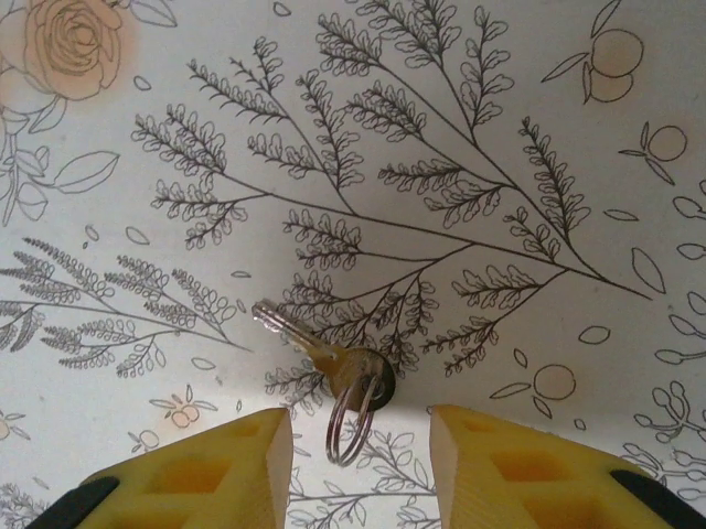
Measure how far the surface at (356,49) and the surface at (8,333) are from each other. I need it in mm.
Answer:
roughly 124 millimeters
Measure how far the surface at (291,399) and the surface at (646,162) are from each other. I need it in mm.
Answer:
roughly 96 millimeters
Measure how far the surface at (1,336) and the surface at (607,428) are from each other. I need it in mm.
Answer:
roughly 163 millimeters
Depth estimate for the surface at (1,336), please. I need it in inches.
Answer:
roughly 4.9 inches
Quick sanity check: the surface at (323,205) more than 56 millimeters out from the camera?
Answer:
yes
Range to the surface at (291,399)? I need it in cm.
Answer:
roughly 11.0 centimeters
